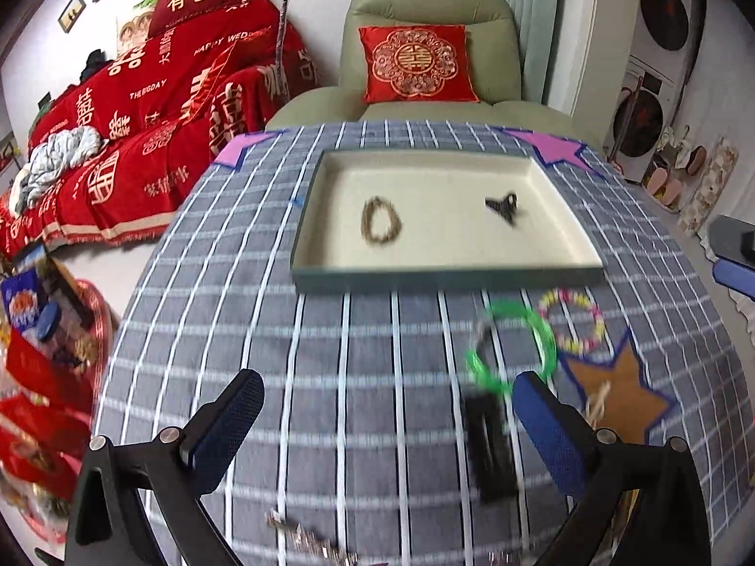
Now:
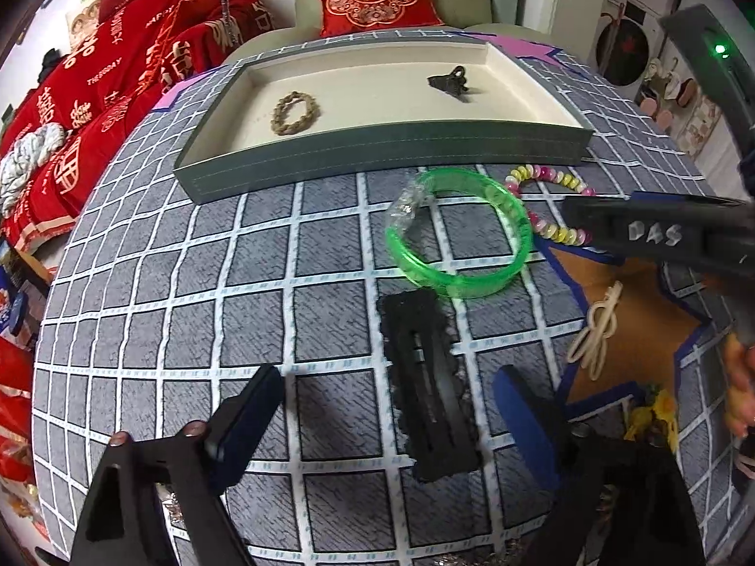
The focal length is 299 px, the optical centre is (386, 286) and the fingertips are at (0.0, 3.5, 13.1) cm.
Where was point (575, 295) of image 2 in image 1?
[579, 391]
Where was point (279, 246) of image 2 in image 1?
[386, 348]
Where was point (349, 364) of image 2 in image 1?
[441, 436]
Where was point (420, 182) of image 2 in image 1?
[486, 313]
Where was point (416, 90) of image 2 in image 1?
[474, 207]
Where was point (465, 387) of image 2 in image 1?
[510, 450]
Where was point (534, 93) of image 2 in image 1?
[567, 219]
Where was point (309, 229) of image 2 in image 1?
[407, 337]
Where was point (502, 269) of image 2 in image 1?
[536, 376]
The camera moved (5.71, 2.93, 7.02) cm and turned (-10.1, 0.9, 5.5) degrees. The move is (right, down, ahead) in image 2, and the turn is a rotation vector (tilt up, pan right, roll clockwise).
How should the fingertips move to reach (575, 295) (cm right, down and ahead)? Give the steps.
Match in image 1: (579, 391)
Lens distortion: too large to triangulate
Depth by eye ≈ 13.4 cm
Right of the camera ≈ 9.9 cm
Down from the camera ≈ 0.5 cm
From the fingertips = (right, down, depth) - fingertips = (9.9, 0.5, 13.4) - (0.0, 3.5, 13.1) = (9.9, -3.0, 0.3) cm
Between the fingers? no
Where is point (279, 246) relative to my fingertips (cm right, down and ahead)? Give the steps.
Match in image 1: (386, 348)
Lens distortion: small
Corrected for the turn = (386, 348) rotated by (10.1, -0.9, -5.5) degrees = (385, 294)
Shift in x = 385 - 279 = 106 px
Pixels from centre = 385 - 386 = -1 px
Depth = (focal length * move right - pixels from centre * move ahead) / shift = (299 * 5.71 - (-1) * 7.02) / 106 = (1707.29 - (-7.02)) / 106 = 1714.31 / 106 = 16.2 cm
Right of the camera ≈ -6.1 cm
Down from the camera ≈ -2.3 cm
From the fingertips = (right, down, depth) - fingertips = (-6.1, -2.3, 16.2) - (0.0, 3.5, 13.1) = (-6.1, -5.8, 3.1) cm
Between the fingers? no
